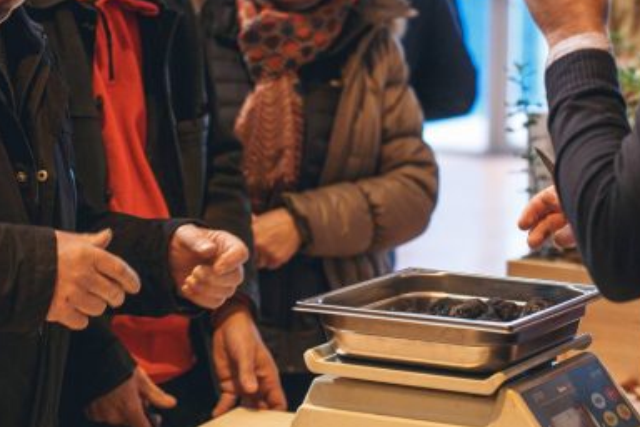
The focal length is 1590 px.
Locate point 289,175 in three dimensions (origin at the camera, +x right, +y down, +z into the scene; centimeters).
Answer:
(-6, -8, 326)

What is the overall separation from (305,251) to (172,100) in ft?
1.98

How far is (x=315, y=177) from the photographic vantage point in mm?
3278

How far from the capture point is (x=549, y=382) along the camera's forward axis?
1.90 metres

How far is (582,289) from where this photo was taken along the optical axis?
2.07 m

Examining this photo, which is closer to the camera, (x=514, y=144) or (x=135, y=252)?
(x=135, y=252)

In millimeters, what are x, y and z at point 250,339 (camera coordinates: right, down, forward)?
(-114, 207, 2640)

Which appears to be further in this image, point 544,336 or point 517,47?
point 517,47

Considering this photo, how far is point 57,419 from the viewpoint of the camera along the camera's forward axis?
7.69 ft

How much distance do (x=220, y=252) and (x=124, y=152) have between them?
18.9 inches

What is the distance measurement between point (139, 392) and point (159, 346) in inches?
9.2

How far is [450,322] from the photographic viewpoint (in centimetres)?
183

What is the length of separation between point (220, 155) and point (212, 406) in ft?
1.43

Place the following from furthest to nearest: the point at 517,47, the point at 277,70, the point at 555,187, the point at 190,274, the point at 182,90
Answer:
1. the point at 517,47
2. the point at 277,70
3. the point at 182,90
4. the point at 190,274
5. the point at 555,187

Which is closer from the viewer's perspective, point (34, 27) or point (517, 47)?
point (34, 27)

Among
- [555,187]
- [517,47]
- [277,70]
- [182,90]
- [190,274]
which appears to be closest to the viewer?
[555,187]

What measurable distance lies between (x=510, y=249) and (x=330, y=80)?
207 inches

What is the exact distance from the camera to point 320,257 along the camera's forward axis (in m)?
3.28

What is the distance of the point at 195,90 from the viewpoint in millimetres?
2749

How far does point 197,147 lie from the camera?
107 inches

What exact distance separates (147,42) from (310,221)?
2.06ft

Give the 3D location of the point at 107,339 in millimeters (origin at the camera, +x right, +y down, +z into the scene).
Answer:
(-322, 191, 2440)

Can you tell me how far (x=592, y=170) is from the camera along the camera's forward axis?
1.53 metres
